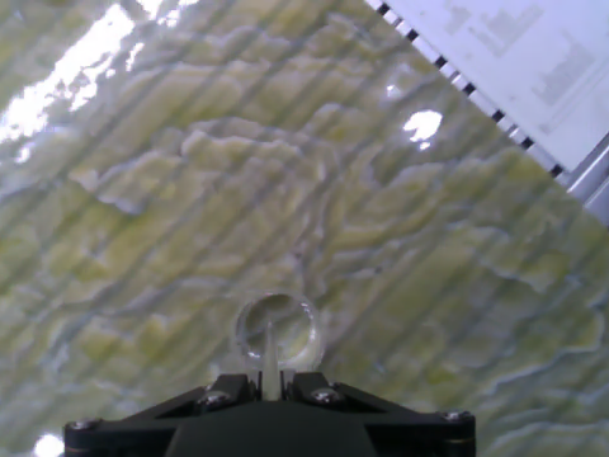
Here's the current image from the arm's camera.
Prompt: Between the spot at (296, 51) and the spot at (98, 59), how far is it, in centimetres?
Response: roughly 20 centimetres

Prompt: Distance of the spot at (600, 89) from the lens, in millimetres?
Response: roughly 590 millimetres

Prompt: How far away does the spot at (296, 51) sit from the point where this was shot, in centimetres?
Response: roughly 58 centimetres

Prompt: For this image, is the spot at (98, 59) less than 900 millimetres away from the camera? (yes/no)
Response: yes

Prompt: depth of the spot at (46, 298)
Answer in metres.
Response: roughly 0.55 metres

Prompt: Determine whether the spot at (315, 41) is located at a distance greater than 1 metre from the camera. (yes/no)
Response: no

